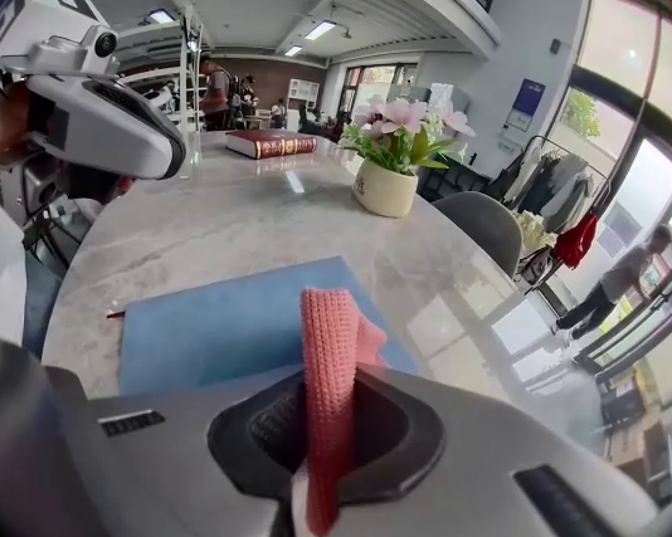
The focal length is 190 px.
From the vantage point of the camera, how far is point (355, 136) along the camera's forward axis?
0.253m

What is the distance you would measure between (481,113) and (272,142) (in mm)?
3087

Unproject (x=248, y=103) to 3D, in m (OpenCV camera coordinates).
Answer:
(-1.841, -3.480, 3.018)

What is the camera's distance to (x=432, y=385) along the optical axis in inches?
2.73

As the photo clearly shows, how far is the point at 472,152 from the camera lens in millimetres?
2055

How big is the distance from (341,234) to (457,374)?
0.691 feet

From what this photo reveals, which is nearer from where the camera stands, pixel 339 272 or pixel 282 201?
pixel 339 272

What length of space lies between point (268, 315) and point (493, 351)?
0.242m

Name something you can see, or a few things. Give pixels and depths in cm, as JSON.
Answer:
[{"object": "pink knitted cloth", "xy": [327, 364], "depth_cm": 7.3}]

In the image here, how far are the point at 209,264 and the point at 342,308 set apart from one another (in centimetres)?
16.1

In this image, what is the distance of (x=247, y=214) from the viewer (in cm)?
24.6

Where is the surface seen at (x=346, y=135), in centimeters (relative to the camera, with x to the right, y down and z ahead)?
(1.9, -23.6, 29.3)

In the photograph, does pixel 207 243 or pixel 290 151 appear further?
pixel 290 151

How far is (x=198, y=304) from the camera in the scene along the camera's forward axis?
0.134m

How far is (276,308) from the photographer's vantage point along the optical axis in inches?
5.91

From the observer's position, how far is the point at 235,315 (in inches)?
5.41

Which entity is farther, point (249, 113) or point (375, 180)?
point (249, 113)

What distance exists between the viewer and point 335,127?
439.2 cm
